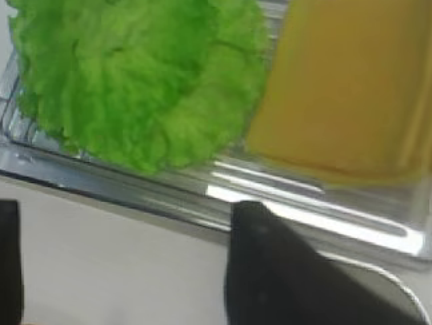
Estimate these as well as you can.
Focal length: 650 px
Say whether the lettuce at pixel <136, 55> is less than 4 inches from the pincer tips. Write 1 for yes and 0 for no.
0
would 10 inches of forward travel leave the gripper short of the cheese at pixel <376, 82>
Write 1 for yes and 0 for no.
0
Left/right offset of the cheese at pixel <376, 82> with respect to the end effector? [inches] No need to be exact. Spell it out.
right four inches
